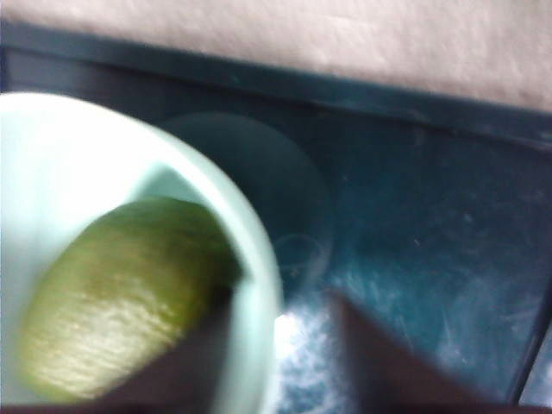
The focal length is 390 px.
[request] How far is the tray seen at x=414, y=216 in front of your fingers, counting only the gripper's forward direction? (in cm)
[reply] 1.4cm
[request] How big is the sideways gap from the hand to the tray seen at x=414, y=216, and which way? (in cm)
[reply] Right: 4.2cm
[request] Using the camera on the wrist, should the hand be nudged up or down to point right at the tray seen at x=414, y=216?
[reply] Up
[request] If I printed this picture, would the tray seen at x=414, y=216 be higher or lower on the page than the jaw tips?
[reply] Higher
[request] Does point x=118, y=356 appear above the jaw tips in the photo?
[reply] No
